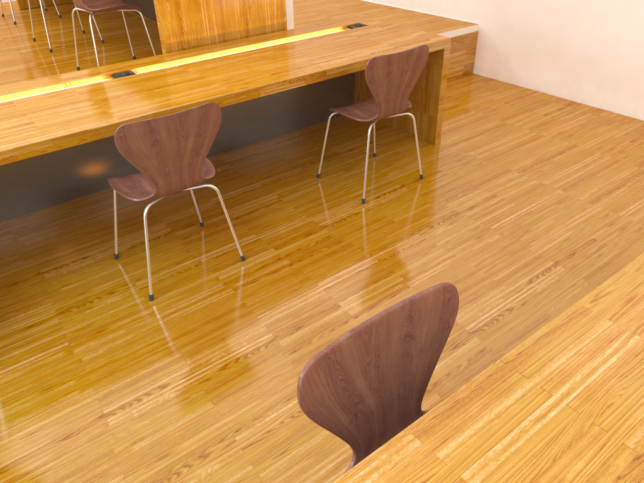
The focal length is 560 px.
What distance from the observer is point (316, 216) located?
263 cm

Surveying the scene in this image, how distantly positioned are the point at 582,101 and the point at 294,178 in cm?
222

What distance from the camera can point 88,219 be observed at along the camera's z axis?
2649 millimetres

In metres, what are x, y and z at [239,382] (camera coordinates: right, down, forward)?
(-0.26, 0.45, 1.78)

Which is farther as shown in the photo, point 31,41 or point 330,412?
point 31,41

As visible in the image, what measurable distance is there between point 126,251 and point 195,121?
0.79 m

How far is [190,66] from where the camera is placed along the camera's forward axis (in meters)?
2.63

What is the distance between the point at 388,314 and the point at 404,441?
0.73ft

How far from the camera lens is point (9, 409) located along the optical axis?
1.71m

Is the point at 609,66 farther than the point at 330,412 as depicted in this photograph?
Yes

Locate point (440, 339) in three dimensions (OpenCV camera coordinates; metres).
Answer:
(0.24, 0.19, 1.11)

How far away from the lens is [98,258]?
2379 millimetres

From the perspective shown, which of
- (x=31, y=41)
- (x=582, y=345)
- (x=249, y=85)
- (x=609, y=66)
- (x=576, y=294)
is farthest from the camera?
(x=31, y=41)

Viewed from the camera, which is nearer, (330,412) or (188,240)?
(330,412)

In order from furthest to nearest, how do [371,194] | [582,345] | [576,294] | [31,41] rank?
1. [31,41]
2. [371,194]
3. [576,294]
4. [582,345]

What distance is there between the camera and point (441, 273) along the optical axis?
7.35 feet

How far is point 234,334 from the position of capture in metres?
1.97

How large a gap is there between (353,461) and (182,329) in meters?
1.09

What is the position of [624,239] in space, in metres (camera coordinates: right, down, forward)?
(1.31, -0.01, 2.42)

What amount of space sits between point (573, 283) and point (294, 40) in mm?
1941

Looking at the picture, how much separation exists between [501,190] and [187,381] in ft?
6.01

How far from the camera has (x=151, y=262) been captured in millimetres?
2345

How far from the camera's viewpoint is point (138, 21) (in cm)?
457
